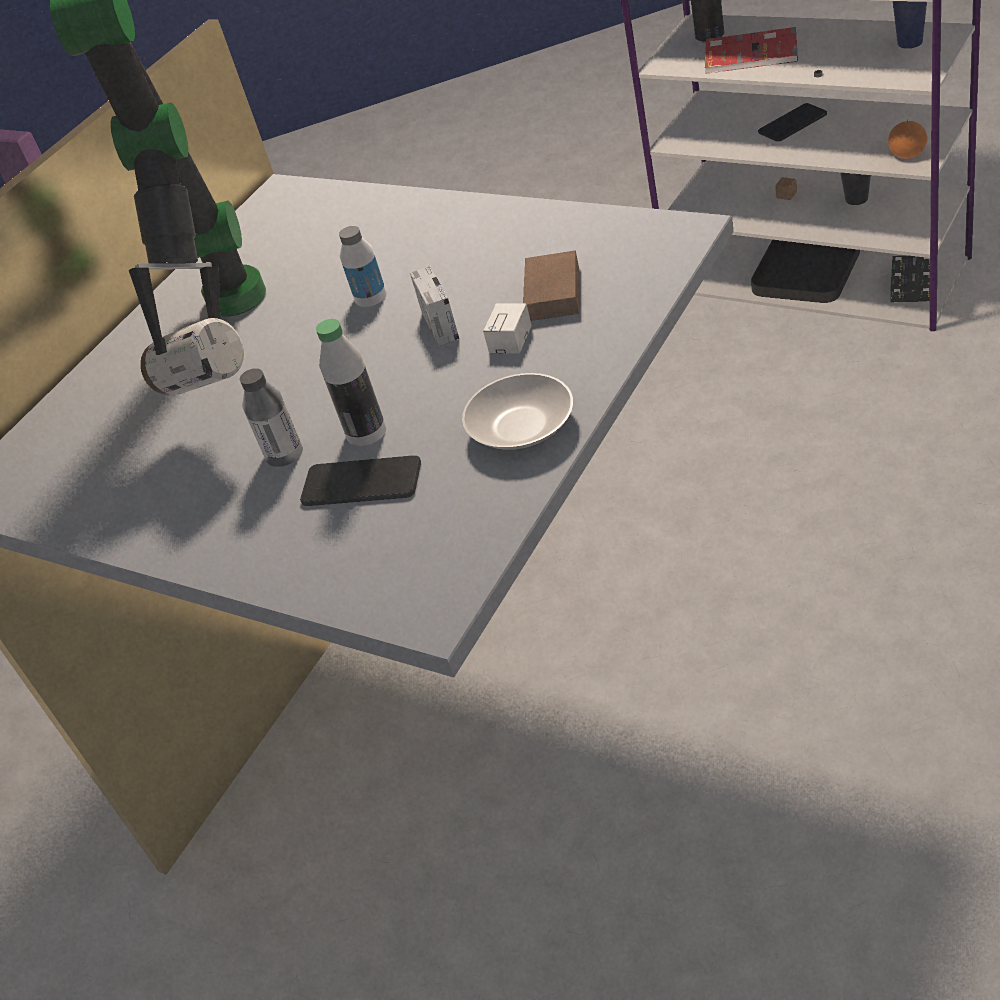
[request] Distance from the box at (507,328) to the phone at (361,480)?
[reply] 1.0 feet.
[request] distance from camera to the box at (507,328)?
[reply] 5.8 feet.
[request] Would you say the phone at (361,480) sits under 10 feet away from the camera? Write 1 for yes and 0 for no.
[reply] 1
